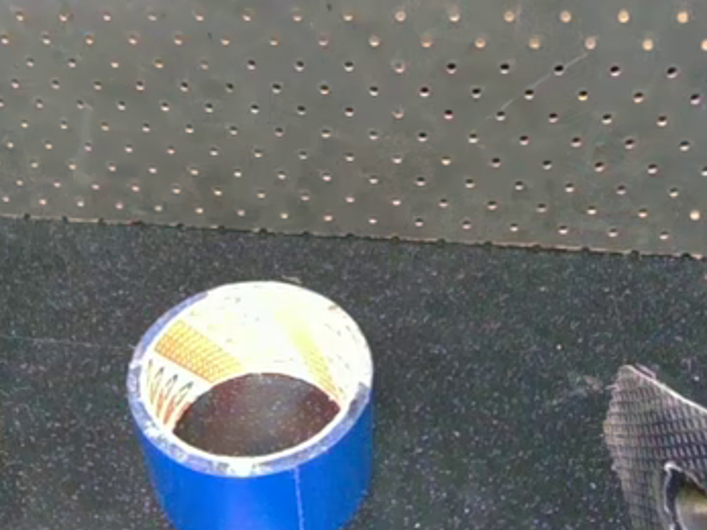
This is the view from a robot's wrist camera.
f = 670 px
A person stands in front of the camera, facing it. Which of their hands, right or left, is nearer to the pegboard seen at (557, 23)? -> Left
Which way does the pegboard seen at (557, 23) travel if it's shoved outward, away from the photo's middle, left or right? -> Right
